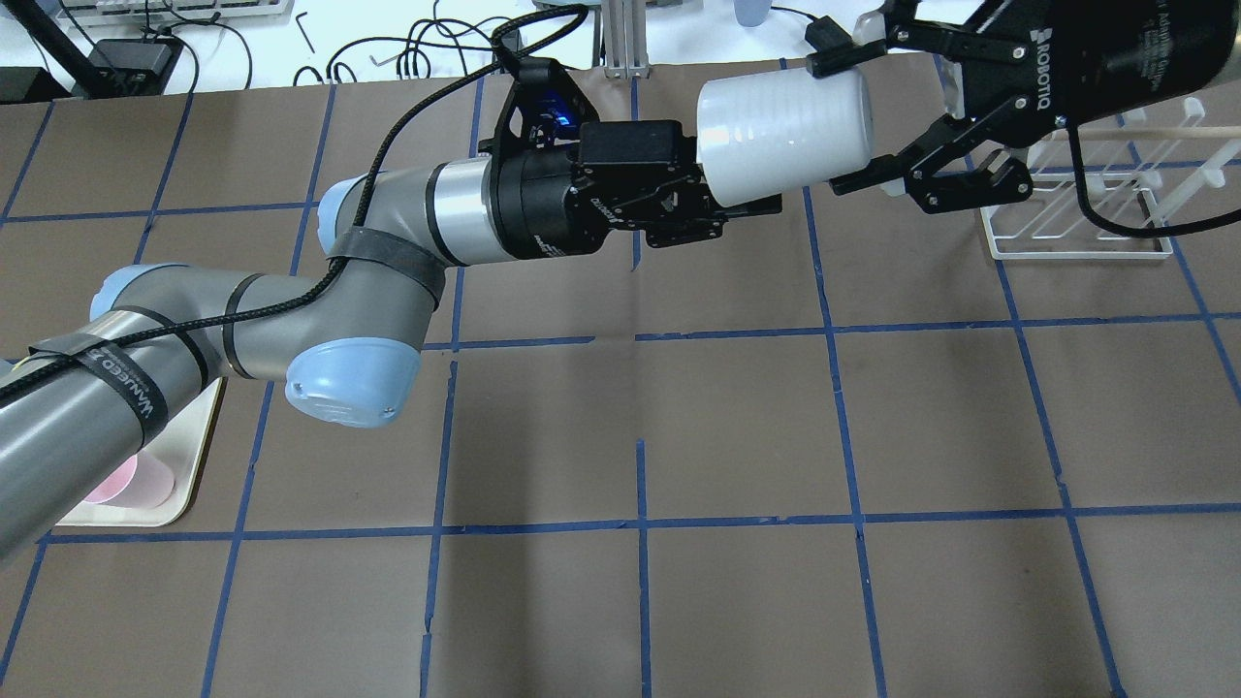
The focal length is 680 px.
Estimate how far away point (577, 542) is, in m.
0.780
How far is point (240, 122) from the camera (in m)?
1.085
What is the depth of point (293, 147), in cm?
104.6
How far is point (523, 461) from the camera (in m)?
0.825
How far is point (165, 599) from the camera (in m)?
0.776
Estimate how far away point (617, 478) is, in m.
0.807
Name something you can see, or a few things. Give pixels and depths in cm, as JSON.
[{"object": "black allen key", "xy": [298, 18], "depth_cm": 129.0}, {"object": "aluminium frame post", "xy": [625, 26], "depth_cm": 97.9}, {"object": "blue cup on desk", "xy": [750, 14], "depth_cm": 119.0}]
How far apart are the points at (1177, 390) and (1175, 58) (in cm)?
67.9
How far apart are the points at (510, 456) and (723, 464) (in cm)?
25.9
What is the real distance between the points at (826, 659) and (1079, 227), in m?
0.659
